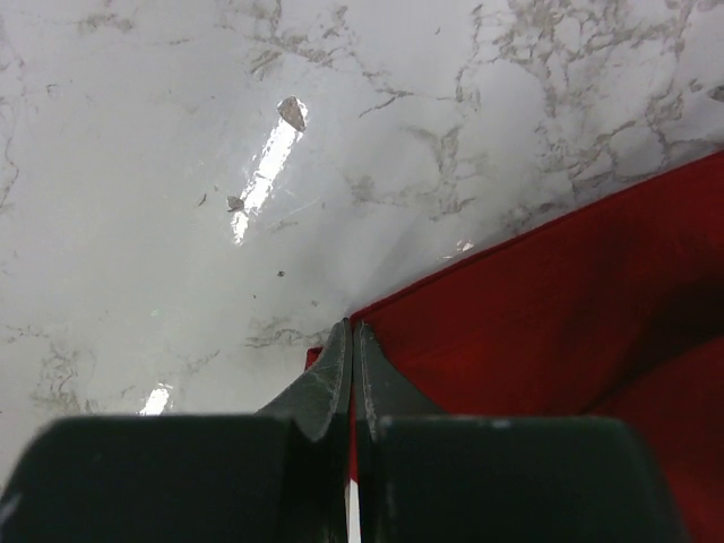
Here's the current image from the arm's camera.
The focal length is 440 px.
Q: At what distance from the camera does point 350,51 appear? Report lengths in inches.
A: 5 inches
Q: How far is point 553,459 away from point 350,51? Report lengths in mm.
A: 126 millimeters
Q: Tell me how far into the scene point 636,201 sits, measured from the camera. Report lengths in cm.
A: 13 centimeters
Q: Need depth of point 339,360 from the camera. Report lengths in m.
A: 0.11 meters
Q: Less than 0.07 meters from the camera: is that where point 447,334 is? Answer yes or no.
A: No
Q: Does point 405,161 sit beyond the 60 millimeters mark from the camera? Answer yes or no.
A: Yes
